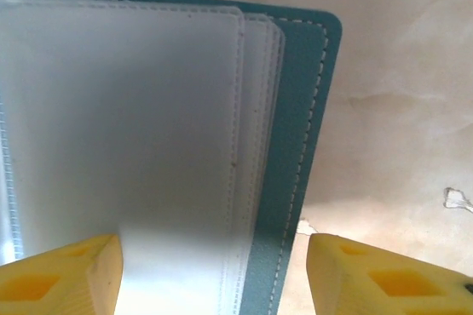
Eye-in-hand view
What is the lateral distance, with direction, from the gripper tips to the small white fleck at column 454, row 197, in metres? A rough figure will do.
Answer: right 0.08 metres
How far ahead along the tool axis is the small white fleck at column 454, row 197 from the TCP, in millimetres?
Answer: ~21 millimetres
